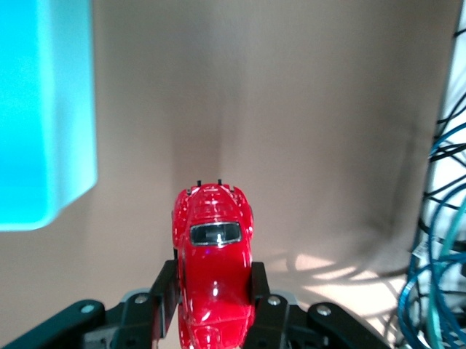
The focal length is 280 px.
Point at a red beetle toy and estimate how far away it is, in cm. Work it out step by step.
Position in the image: (212, 214)
Edges: (178, 265), (250, 264)
Size in pixels = sqrt((250 - 178)^2 + (265 - 264)^2) = 72 px
Actual size: about 3.8 cm
Depth = focal length * actual size / size in pixels = 280 * 3.8 / 72 = 14.8 cm
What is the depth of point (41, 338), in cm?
9.3
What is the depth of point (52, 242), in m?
0.312
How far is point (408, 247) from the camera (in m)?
0.358
